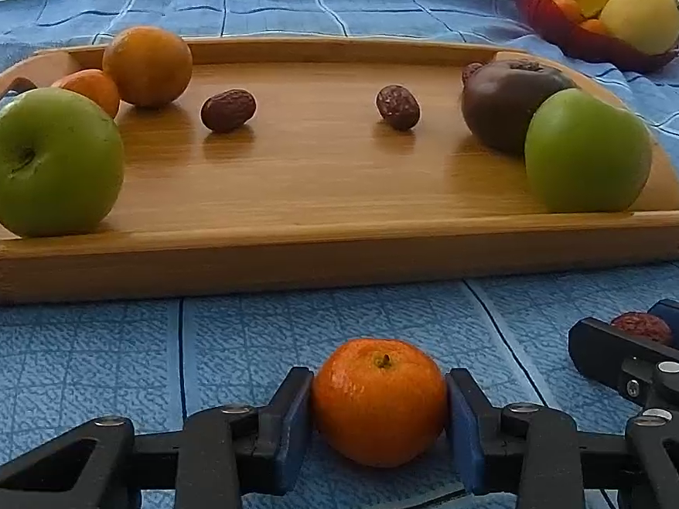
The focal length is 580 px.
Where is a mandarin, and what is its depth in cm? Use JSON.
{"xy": [380, 401], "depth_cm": 13.1}
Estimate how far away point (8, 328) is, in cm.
17.1
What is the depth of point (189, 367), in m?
0.169
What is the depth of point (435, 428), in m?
0.135
